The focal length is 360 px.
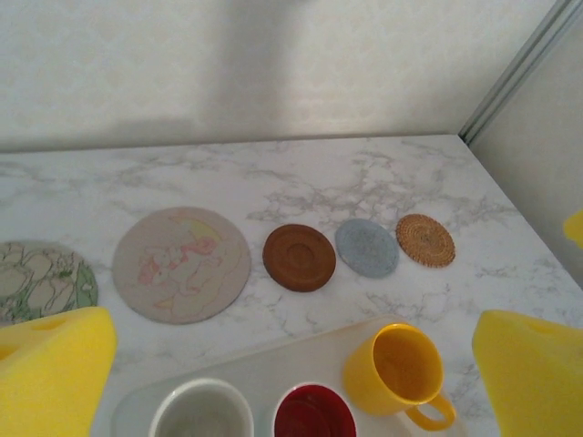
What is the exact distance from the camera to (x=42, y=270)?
0.433m

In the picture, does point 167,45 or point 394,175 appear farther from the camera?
point 394,175

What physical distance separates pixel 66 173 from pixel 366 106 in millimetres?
536

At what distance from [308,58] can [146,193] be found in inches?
13.03

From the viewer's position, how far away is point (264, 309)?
0.471 m

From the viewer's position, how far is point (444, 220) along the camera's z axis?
0.653 metres

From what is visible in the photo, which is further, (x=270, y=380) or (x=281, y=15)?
(x=281, y=15)

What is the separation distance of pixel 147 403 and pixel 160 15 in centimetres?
46.0

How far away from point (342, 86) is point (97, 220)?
45.8 cm

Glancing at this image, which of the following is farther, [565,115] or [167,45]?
[565,115]

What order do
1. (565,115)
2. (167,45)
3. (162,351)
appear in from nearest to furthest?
(162,351) < (167,45) < (565,115)

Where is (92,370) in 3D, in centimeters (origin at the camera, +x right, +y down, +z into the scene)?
(-4.9, 3.8, 8.7)

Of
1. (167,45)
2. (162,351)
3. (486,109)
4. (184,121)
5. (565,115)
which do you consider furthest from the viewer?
(486,109)

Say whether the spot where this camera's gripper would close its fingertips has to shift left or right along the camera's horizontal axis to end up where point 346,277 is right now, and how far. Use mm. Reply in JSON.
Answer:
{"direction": "right", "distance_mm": 83}

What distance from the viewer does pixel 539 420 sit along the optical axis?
72 millimetres

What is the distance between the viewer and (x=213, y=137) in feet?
2.101

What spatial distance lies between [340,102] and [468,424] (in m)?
0.542

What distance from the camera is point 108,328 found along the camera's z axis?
0.309 feet

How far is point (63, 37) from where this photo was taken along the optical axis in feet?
1.425

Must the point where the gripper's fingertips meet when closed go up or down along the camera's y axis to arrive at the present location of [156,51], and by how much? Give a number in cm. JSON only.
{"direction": "up", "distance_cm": 25.6}

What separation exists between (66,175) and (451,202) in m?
0.666

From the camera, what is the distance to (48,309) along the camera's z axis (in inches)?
16.09

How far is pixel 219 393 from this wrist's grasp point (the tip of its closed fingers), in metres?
0.263

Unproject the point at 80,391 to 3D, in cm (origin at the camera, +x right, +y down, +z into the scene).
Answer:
(-4.9, 4.1, 8.2)

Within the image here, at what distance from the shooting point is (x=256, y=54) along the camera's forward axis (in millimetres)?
534

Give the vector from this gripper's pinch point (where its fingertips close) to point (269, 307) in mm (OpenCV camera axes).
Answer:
(-29, 90, 379)

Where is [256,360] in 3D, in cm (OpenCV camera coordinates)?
(-4.0, 17.1, 42.4)
